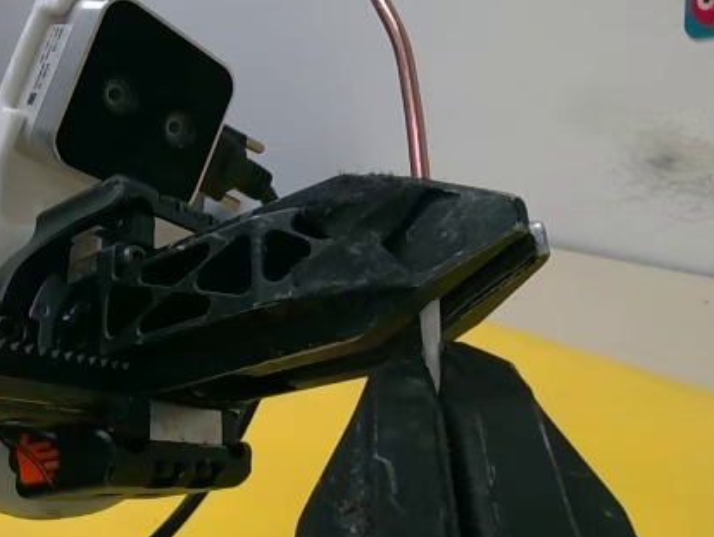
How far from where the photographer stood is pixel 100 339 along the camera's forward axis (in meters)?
0.122

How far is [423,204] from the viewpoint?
0.321 ft

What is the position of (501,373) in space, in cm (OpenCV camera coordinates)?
(1.8, 1.3, 8.4)

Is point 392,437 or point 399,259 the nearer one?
point 392,437

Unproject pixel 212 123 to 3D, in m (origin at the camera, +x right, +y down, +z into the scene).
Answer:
(-0.038, -0.038, 0.179)

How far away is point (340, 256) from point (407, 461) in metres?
0.039

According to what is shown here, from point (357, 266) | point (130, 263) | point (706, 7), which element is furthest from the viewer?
point (706, 7)

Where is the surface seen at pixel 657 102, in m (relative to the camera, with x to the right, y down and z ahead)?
(0.296, -0.162, 0.649)

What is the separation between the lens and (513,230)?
0.298 feet

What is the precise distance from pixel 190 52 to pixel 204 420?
9.4 cm

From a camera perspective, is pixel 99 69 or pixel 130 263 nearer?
pixel 130 263

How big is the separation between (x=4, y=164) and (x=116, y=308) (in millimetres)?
54

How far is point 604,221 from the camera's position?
0.721m

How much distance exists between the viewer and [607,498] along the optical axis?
0.066 m

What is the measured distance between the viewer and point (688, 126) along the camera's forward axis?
0.631 m

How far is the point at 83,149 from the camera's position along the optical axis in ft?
0.515

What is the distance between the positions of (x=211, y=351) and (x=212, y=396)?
0.021m

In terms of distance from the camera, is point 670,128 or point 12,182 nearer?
point 12,182

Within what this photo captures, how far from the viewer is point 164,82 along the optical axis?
0.551ft

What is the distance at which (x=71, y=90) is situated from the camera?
0.152 metres

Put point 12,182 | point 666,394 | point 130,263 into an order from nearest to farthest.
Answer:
point 130,263 < point 12,182 < point 666,394
